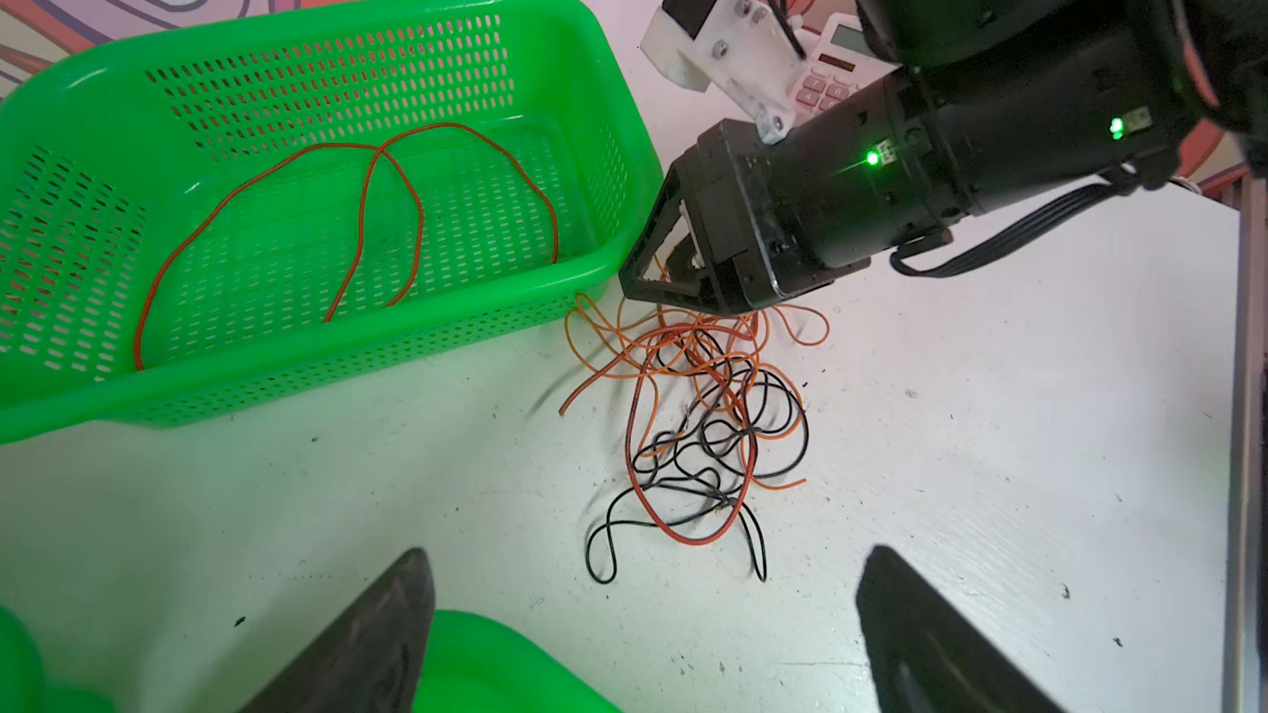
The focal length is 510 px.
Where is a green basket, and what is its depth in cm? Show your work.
Position in the image: (115, 149)
Edges: (240, 19), (302, 389)
Size in pixels = sqrt((302 - 240)**2 + (389 - 19)**2) = 375 px
Real size ~ 25.1 cm
Distance from the camera = focal length * real size / size in pixels = 510 * 25.1 / 375 = 34.1 cm
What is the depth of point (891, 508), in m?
0.30
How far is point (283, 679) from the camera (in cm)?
6.6
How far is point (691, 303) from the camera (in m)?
0.23
